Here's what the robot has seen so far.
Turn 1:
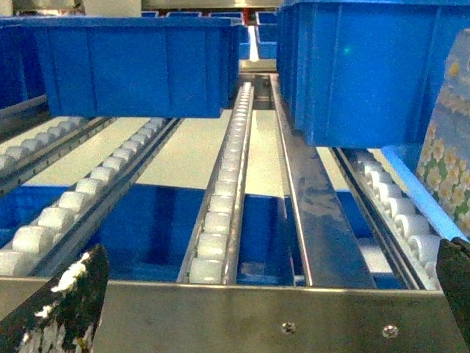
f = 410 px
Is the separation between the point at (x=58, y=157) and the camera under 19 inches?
Nope
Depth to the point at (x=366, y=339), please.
Approx. 8.8 inches
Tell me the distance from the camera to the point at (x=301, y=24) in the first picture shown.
Approx. 17.3 inches
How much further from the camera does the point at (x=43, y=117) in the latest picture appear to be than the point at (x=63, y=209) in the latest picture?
Approx. 14.1 inches
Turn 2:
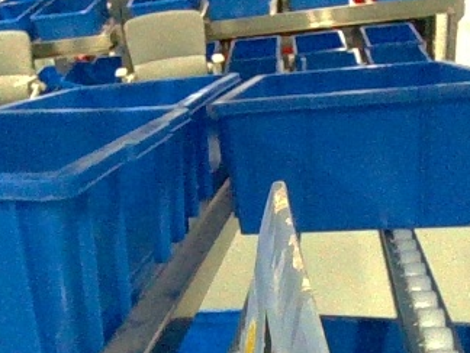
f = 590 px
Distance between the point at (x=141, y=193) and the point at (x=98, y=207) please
Approx. 4.1 inches
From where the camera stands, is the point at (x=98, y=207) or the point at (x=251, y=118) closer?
The point at (x=98, y=207)
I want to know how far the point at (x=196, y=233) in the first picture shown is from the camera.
Approx. 13.7 inches
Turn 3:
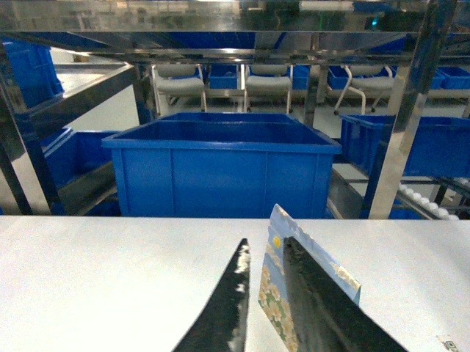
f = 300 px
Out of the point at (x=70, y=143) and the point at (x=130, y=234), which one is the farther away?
The point at (x=70, y=143)
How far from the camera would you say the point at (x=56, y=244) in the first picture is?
Approx. 13.9 inches
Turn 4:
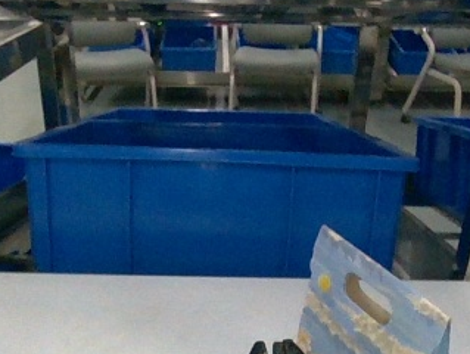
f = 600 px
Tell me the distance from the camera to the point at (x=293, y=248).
Approx. 28.3 inches
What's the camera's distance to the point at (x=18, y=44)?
Approx. 44.5 inches
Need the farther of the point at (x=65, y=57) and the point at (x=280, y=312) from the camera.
The point at (x=65, y=57)
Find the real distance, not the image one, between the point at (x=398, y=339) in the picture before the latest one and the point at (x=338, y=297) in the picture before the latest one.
Approx. 14.3 inches
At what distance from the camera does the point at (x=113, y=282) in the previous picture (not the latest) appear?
Approx. 16.8 inches
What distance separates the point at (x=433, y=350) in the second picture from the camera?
Approx. 17.5 inches
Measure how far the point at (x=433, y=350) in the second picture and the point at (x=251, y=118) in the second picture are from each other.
Approx. 14.5 inches
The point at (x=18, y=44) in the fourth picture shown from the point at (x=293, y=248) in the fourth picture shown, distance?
Approx. 28.2 inches
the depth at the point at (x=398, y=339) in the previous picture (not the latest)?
Approx. 13.8 inches
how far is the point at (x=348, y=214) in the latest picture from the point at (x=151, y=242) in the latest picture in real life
Approx. 9.5 inches
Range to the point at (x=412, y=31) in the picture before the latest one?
Approx. 15.6 inches
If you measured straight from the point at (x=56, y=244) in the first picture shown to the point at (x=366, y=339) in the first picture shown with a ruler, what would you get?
Approx. 10.4 inches
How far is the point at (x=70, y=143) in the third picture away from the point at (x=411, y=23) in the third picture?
Approx. 54.9 inches
